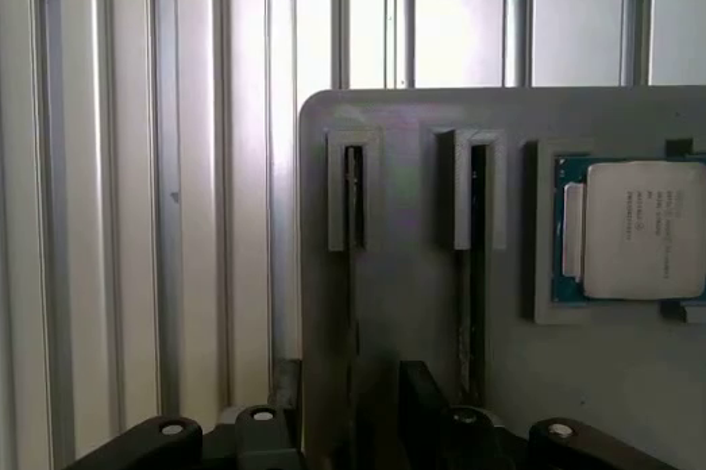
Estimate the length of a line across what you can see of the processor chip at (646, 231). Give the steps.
Real span ≈ 4.2 cm
Edge pixels: (646, 161), (646, 299)
Apparent span = 299 − 161 = 138 px
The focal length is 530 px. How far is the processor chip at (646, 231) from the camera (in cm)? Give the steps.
Distance = focal length × real span ÷ apparent span = 530 × 4.2 ÷ 138 = 16.1 cm
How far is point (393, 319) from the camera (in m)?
0.177
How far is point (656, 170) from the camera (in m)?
0.158
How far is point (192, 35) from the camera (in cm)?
18.2
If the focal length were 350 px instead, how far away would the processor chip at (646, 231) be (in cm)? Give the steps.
Distance = focal length × real span ÷ apparent span = 350 × 4.2 ÷ 138 = 10.7 cm
